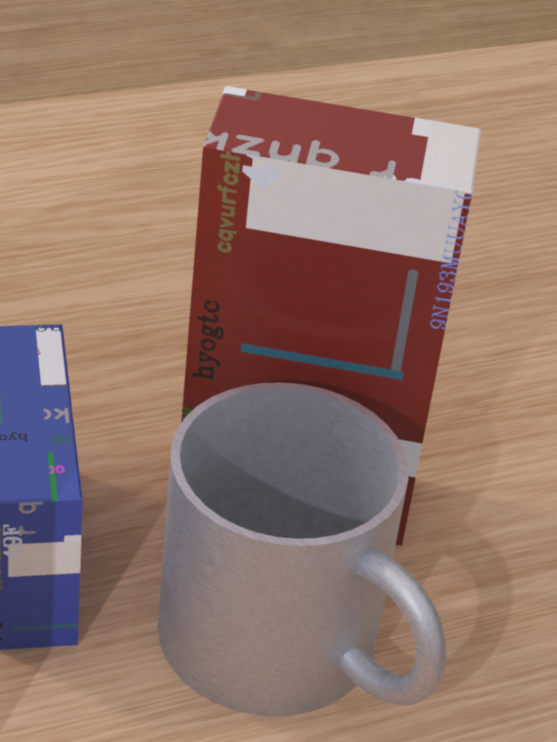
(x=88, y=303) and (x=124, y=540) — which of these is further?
(x=88, y=303)

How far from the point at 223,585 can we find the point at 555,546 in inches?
6.52

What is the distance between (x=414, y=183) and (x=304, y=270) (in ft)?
0.171

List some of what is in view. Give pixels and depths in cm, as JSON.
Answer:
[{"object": "box", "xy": [328, 255], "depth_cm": 57.9}]

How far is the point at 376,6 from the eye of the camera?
246.8cm

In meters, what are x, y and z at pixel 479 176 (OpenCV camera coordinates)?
(0.100, -0.097, 0.862)

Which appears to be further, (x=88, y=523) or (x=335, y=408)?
(x=88, y=523)

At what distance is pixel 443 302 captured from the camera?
58.4 centimetres

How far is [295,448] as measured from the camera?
2.008 feet

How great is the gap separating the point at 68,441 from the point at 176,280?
0.673 ft

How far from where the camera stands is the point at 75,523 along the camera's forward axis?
1.858 feet

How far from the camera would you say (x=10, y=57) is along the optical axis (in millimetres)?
2265

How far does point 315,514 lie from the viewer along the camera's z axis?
0.628 meters

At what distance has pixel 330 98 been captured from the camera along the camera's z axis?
2.974 feet

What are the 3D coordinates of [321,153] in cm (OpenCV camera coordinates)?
(1.4, -7.1, 56.3)

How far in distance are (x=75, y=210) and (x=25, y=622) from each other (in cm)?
26.8

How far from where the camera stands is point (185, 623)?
58.1cm
